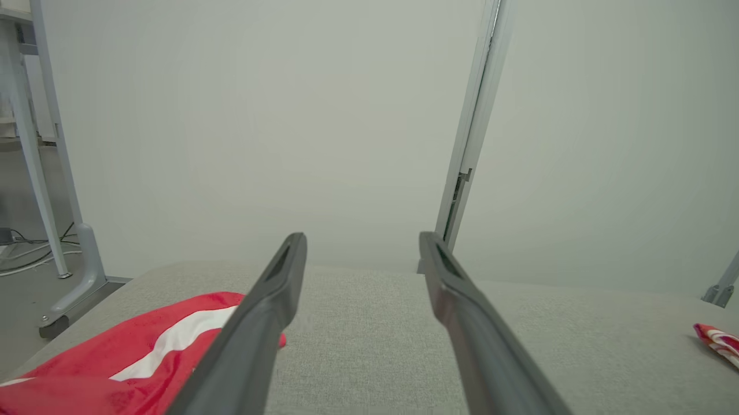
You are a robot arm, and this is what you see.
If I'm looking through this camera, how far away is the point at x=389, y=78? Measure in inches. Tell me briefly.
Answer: Around 25 in.
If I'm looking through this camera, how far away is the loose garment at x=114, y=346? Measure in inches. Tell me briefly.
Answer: Around 10 in.
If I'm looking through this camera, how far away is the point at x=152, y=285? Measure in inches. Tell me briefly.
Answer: Around 15 in.
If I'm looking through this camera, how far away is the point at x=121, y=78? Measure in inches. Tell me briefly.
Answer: Around 24 in.
